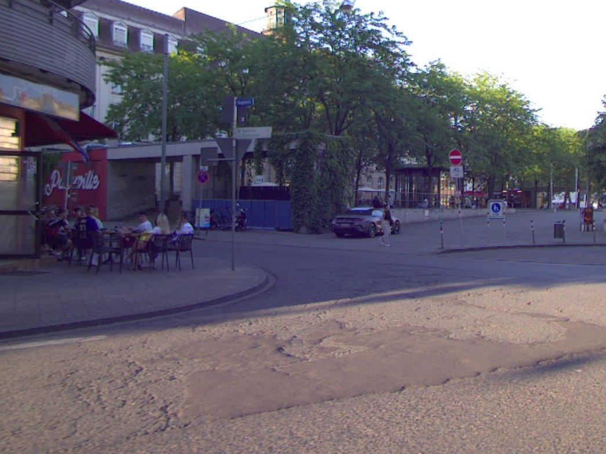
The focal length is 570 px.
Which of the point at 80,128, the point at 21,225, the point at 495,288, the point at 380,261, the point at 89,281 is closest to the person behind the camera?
the point at 495,288

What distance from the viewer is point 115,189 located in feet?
137

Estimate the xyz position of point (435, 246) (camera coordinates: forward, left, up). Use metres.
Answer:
(19.44, -4.56, -0.63)

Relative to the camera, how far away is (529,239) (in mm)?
22469

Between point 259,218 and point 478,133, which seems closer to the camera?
point 259,218

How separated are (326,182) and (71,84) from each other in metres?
18.1

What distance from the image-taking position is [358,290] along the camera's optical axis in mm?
9641

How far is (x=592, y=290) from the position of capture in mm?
9078

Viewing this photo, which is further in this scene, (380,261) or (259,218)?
(259,218)

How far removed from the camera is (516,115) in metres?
53.9

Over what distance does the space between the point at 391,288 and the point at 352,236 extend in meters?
14.7

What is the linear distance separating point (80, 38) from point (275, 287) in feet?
22.9

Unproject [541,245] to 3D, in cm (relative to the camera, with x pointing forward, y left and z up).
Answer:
(2012, -859, -64)

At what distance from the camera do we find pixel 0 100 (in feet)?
41.1

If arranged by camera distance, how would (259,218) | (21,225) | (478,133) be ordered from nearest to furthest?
1. (21,225)
2. (259,218)
3. (478,133)

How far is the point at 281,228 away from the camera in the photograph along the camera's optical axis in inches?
1145

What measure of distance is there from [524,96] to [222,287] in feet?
174

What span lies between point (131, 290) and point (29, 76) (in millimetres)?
5062

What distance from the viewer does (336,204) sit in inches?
1225

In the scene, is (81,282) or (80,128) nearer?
(81,282)

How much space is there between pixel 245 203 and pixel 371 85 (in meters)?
10.1

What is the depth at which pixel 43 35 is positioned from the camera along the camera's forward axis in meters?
11.3

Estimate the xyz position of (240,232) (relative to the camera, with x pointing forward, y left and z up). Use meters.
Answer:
(26.79, 2.80, -0.21)
